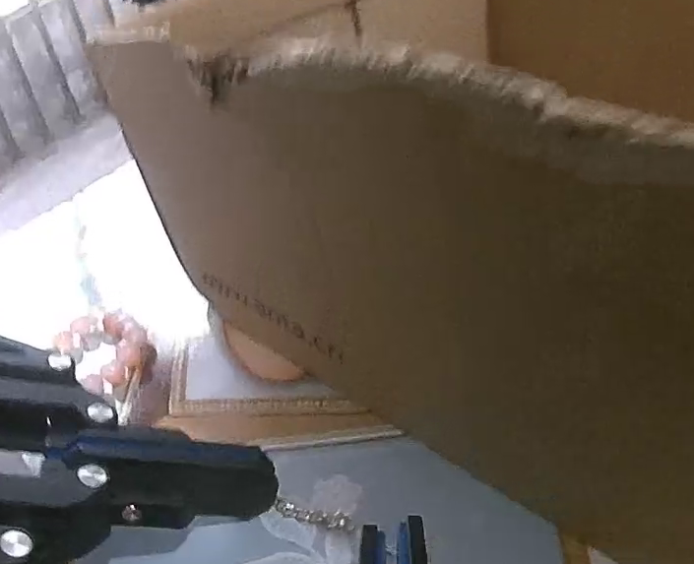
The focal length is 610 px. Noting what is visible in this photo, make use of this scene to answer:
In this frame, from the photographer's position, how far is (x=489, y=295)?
10.2cm

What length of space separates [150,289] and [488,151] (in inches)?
7.92

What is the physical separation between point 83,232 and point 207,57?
8.89 inches

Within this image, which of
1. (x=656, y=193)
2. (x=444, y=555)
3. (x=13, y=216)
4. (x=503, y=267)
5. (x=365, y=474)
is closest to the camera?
(x=656, y=193)

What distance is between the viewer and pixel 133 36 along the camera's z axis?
14.1 cm

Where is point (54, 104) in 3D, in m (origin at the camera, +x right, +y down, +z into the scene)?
(-1.164, -0.754, 2.172)

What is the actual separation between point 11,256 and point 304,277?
0.843ft

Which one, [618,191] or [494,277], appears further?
[494,277]

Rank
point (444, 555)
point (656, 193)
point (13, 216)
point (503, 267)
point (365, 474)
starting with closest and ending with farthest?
point (656, 193) < point (503, 267) < point (444, 555) < point (365, 474) < point (13, 216)

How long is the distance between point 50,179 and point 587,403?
2.022 meters

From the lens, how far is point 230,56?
0.118 metres

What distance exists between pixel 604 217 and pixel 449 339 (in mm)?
51

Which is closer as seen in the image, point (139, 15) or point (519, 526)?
point (519, 526)

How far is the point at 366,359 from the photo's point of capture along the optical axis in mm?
154

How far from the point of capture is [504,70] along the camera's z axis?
31.2 cm

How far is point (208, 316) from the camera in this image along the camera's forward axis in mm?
228

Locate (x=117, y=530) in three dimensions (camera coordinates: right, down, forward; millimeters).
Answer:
(-69, 70, 158)

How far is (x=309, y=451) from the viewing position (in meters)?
0.167

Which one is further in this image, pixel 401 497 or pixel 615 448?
pixel 401 497

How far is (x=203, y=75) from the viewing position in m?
0.125

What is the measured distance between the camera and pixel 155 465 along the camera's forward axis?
13.3 centimetres

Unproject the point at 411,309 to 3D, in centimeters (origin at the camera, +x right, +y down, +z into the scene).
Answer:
(1.3, 0.6, 12.3)

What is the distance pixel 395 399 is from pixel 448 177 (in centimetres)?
7.9
